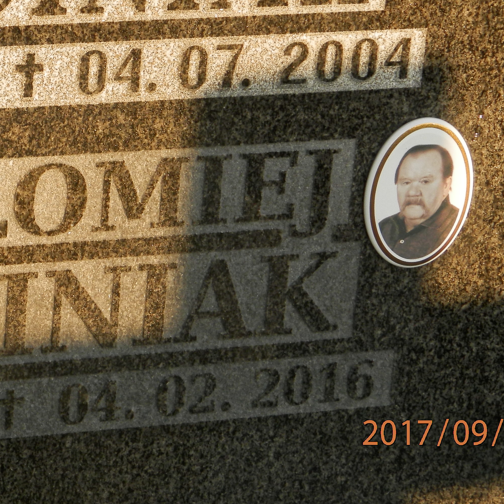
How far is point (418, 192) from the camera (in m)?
1.969
